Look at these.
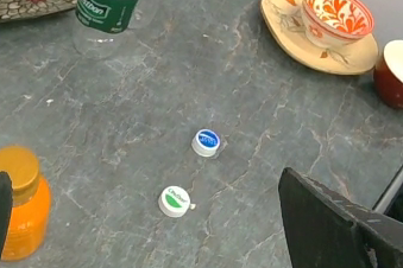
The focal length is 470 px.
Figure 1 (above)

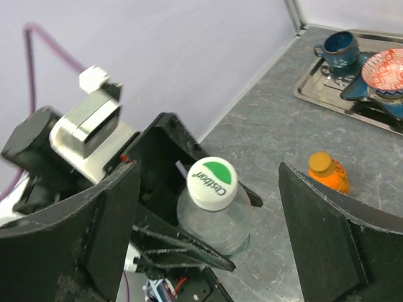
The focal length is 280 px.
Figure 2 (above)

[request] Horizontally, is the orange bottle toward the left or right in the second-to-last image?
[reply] Left
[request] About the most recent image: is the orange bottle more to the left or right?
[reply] Right
